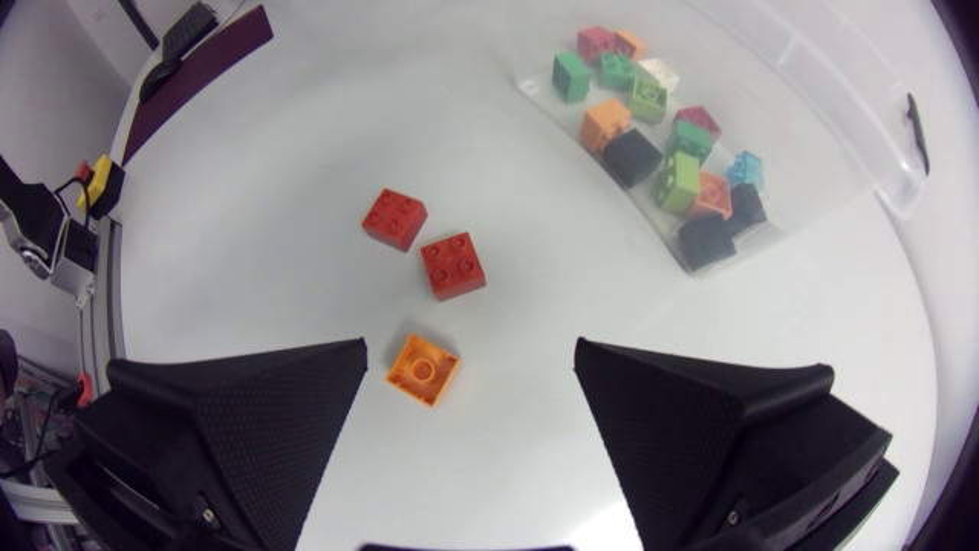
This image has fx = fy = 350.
I'd like to know the width of the orange square duplo brick.
0.03 m
Tell me the distance between the camera and the orange square duplo brick.
1. 0.19 m 2. 0.13 m
1
